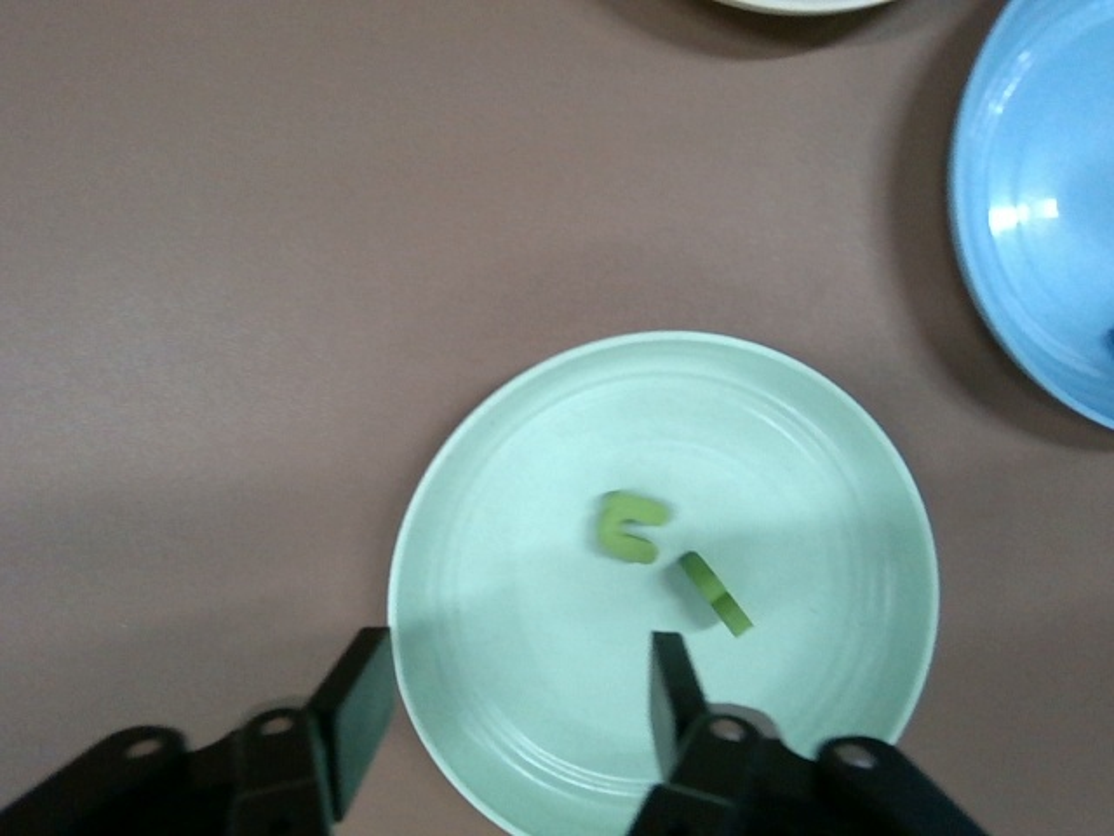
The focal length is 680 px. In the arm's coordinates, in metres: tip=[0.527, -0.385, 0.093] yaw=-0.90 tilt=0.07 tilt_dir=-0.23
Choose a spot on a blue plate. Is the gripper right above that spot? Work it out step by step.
Blue plate: pixel (1031, 178)
Going straight down, the gripper lands at: (521, 579)
Gap right in the image ≈ 0.195 m
Gap up in the image ≈ 0.148 m
Image right, in the arm's axes = (cos(yaw), sin(yaw)) = (cos(-0.90), sin(-0.90)) = (0.622, -0.783)
Image up, in the arm's axes = (-sin(yaw), cos(yaw)) = (0.783, 0.622)
Move = gap right × image right + gap up × image up = 0.195 × (0.622, -0.783) + 0.148 × (0.783, 0.622) = (0.237, -0.061) m
Target = tip + move = (0.527, -0.385) + (0.237, -0.061) = (0.764, -0.446) m
Distance to move = √(0.237² + (-0.061)²) = 0.245 m
Lined up (within 0.02 m)? 0.245 ≥ 0.02, so no
